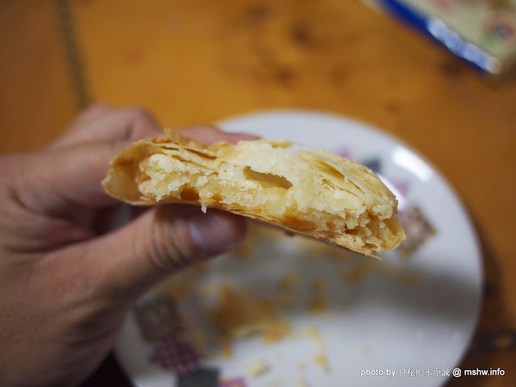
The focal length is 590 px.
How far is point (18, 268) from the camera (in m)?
0.21
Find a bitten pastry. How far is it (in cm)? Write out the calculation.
Location: (262, 187)
Edges: (112, 160), (395, 214)
Size in pixels = sqrt((395 - 112)^2 + (214 - 160)^2) = 288 px
Physical size ≈ 8.7 cm
Depth = focal length * physical size / size in pixels = 590 * 8.7 / 288 = 17.8 cm
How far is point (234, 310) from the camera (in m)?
0.26
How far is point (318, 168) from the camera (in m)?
0.18
